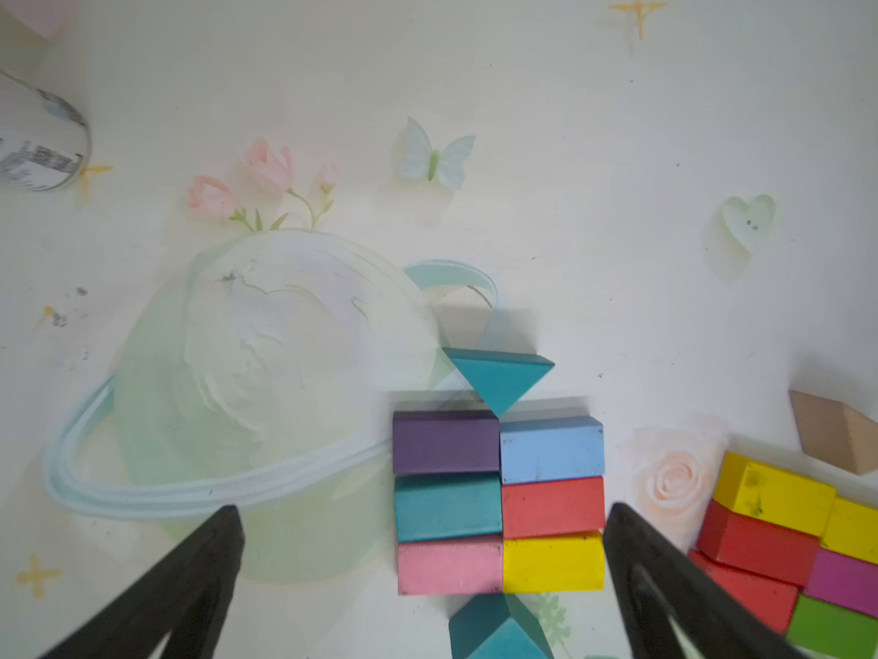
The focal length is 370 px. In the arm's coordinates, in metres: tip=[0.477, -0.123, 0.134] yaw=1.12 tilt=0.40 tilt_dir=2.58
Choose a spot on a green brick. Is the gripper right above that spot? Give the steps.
Green brick: at (832, 630)
Where the gripper would land: (418, 395)
Error right in the image ~ 0.254 m
Error up in the image ~ -0.138 m
Image right, in the arm's axes = (cos(yaw), sin(yaw)) = (cos(1.12), sin(1.12)) = (0.436, 0.900)
Image up, in the arm's axes = (-sin(yaw), cos(yaw)) = (-0.900, 0.436)
Move = error right * image right + error up * image up = 0.254 * (0.436, 0.900) + (-0.138) * (-0.900, 0.436) = (0.235, 0.168) m
Target = tip + move = (0.477, -0.123) + (0.235, 0.168) = (0.712, 0.045) m
Length of the move = sqrt(0.235**2 + 0.168**2) = 0.289 m
Lined up (within 0.02 m)? 0.289 >= 0.02, so no
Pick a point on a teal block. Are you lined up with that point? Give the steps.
Teal block: at (445, 506)
Where the gripper would land: (418, 395)
Error right in the image ~ 0.014 m
Error up in the image ~ -0.055 m
Image right, in the arm's axes = (cos(yaw), sin(yaw)) = (cos(1.12), sin(1.12)) = (0.436, 0.900)
Image up, in the arm's axes = (-sin(yaw), cos(yaw)) = (-0.900, 0.436)
Move = error right * image right + error up * image up = 0.014 * (0.436, 0.900) + (-0.055) * (-0.900, 0.436) = (0.056, -0.011) m
Target = tip + move = (0.477, -0.123) + (0.056, -0.011) = (0.533, -0.134) m
Length of the move = sqrt(0.056**2 + (-0.011)**2) = 0.057 m
Lined up (within 0.02 m)? 0.057 >= 0.02, so no
